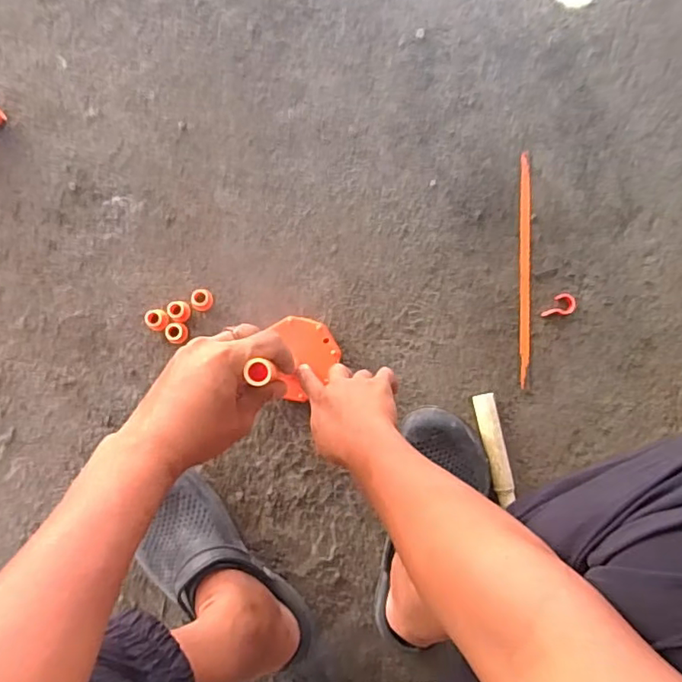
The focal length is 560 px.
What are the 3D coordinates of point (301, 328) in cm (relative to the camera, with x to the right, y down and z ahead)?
(-4.8, -1.5, 67.4)

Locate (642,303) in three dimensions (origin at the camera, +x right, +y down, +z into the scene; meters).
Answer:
(0.385, -0.047, 0.723)

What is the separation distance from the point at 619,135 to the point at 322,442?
1.825 ft

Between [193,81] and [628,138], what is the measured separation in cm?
56.6

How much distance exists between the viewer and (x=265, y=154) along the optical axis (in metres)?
0.732

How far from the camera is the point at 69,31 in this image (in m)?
0.736

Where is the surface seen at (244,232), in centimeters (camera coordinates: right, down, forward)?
(-12.5, -14.0, 72.7)

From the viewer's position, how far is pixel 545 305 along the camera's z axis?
2.366 feet

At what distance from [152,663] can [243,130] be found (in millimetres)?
609

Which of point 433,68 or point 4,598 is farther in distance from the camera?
point 433,68

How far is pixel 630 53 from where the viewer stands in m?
0.739

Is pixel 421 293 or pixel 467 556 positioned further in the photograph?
pixel 421 293

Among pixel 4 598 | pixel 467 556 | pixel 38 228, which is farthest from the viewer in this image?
pixel 38 228

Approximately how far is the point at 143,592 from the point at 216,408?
438 millimetres

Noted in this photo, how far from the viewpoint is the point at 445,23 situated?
29.30 inches

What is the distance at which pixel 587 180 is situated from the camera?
733 millimetres

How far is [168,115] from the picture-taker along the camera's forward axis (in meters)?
0.732

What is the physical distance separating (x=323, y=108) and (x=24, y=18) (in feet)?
1.337

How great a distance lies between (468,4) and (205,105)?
36.8 cm

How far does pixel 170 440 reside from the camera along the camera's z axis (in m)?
0.371

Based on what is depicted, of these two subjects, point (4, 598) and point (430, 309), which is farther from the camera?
point (430, 309)

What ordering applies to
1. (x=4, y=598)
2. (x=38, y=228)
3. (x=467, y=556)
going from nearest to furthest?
(x=4, y=598) < (x=467, y=556) < (x=38, y=228)

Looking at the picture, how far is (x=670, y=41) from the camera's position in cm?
74.0
